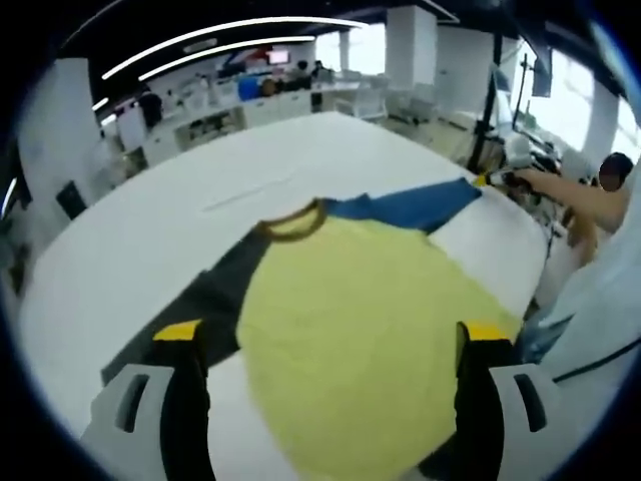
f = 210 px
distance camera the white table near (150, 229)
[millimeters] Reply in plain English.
Maybe 395 millimetres.
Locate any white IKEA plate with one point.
I don't see the white IKEA plate anywhere in the frame.
